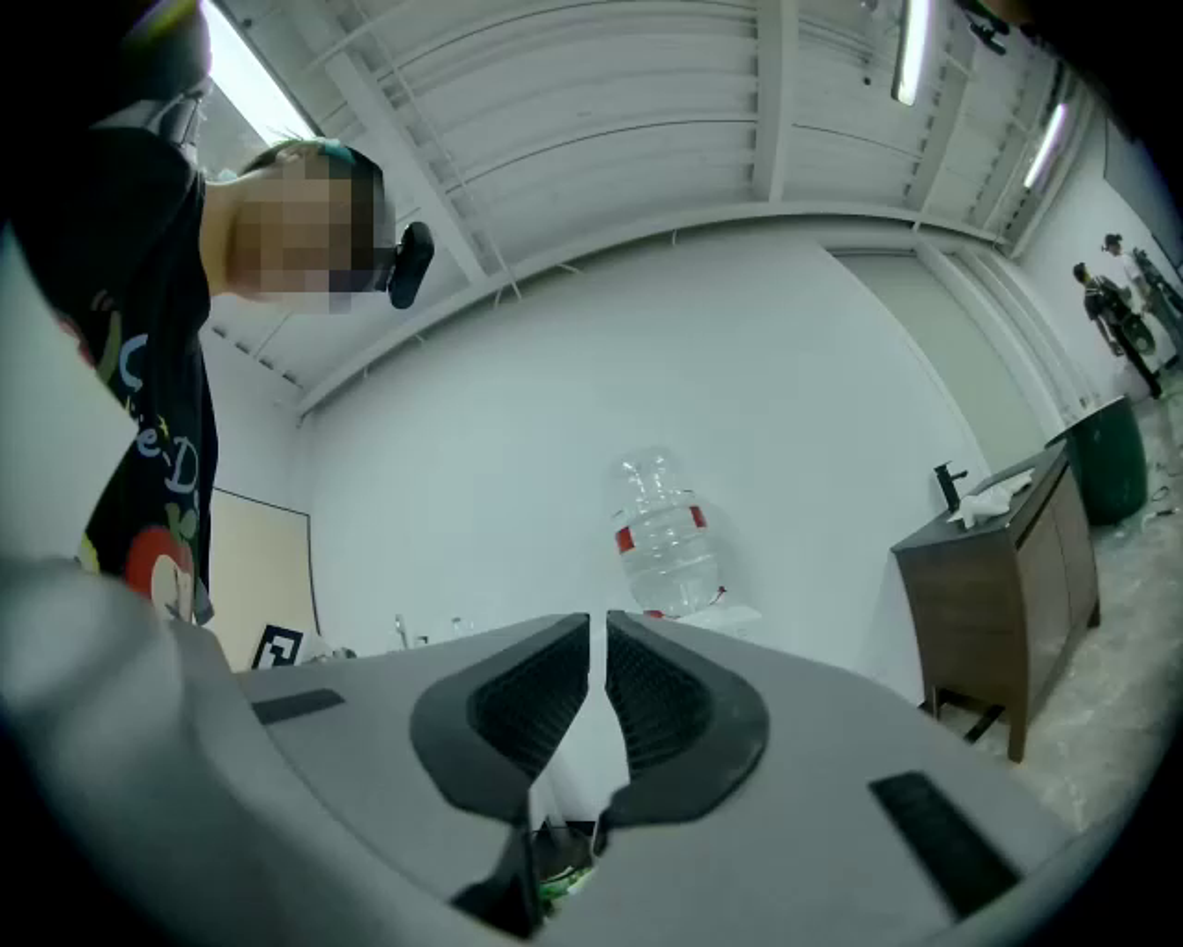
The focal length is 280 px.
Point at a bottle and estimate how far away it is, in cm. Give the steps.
Pixel: (662, 541)
Endpoints: (618, 546), (705, 521)
Apparent span = sqrt((705 - 618)**2 + (546 - 521)**2) = 91 px
Real span ~ 23.0 cm
Depth = focal length * real span / apparent span = 280 * 23.0 / 91 = 70.8 cm
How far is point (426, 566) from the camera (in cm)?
106.5
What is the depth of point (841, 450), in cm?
86.2
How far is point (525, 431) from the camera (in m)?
1.174
